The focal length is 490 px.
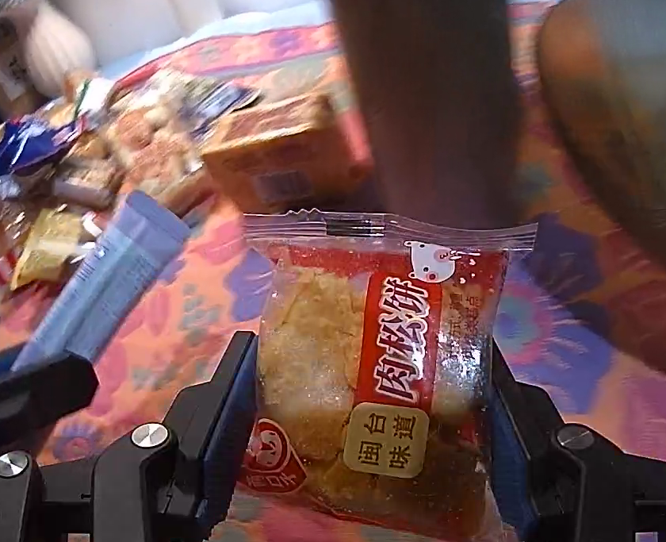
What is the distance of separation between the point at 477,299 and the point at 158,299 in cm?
21.7

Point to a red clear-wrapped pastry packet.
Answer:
(384, 377)

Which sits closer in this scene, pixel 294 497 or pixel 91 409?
pixel 294 497

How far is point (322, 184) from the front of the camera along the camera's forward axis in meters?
0.259

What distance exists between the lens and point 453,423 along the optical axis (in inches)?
3.57

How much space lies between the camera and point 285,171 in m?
0.254

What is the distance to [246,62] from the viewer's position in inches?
15.79

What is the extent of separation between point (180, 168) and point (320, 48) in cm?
17.9

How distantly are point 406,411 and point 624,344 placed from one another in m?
0.131

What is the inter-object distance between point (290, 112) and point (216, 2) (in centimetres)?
32.3

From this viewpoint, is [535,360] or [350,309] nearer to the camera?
[350,309]

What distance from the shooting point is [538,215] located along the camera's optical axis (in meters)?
0.223

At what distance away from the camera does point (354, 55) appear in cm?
15.5

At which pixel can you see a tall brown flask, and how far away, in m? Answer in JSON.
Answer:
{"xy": [409, 21], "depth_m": 0.132}

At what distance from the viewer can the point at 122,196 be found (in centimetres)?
35.1

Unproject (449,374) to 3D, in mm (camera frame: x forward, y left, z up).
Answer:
(93, -23, -21)

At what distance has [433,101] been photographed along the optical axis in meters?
0.154

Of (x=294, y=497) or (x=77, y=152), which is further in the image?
(x=77, y=152)

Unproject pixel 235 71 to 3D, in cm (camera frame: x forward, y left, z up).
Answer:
(40.0, 8.9, 17.4)
